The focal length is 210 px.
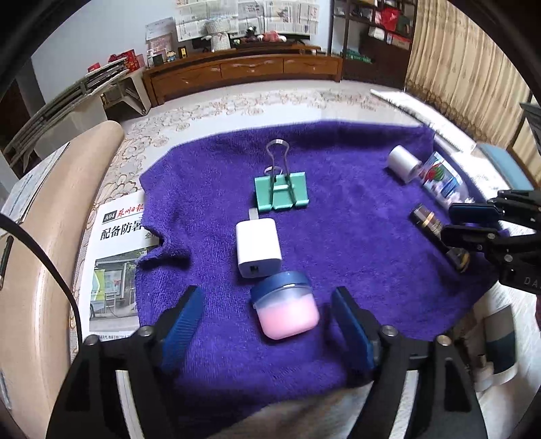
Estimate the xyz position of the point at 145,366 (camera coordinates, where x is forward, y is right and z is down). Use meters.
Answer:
(0.049, -0.040, 0.043)

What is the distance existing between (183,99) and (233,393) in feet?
6.53

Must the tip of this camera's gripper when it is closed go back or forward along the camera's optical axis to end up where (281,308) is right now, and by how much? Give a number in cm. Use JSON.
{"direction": "back", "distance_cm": 2.2}

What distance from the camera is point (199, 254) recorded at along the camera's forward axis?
14.7cm

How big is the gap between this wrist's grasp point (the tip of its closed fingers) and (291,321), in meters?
0.03

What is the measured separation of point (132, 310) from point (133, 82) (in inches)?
74.49

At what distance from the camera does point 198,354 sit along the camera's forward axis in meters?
0.09

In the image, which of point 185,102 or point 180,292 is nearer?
point 180,292

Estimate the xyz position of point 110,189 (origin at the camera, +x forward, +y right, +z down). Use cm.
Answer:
(20.6, -20.1, -5.8)

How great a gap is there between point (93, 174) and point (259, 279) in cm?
27.0

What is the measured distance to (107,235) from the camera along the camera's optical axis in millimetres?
168

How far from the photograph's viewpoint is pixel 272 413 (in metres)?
0.09

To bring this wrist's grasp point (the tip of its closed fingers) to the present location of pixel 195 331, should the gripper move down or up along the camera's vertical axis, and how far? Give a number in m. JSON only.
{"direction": "down", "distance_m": 0.019}

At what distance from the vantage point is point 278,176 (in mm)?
160

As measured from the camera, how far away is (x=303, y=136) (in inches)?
7.62

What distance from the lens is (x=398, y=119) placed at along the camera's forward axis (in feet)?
0.96

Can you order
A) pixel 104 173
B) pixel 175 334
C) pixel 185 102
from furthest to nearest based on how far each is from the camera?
pixel 185 102, pixel 104 173, pixel 175 334

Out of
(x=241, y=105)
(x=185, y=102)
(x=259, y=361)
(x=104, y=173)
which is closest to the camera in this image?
(x=259, y=361)

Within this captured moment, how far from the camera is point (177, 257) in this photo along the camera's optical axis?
0.393ft

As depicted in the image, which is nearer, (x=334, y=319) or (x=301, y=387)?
(x=301, y=387)

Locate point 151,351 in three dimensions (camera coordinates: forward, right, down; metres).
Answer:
(0.061, -0.044, 0.044)

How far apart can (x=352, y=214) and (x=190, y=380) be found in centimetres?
16.4

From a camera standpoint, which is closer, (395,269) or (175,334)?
(175,334)

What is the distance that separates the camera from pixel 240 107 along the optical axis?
0.978 feet

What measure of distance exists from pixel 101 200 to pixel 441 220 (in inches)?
15.42

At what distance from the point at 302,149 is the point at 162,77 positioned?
1.87 m

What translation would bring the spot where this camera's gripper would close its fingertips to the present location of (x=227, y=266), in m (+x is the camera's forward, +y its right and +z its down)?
(0.012, -0.027, -0.013)
